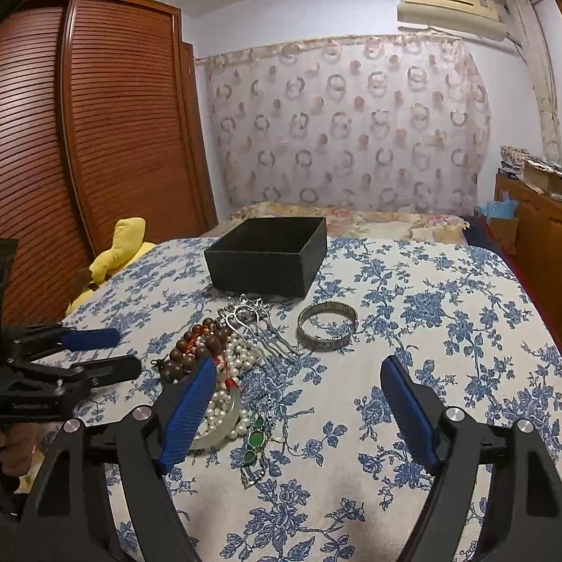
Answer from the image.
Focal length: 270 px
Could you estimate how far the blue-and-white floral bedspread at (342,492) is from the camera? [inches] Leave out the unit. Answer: 5.1
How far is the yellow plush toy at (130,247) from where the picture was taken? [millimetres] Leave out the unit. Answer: 661
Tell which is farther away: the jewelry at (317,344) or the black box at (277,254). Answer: black box
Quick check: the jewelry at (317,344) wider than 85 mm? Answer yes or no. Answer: No.
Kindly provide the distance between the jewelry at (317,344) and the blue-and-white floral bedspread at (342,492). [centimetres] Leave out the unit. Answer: 13.7
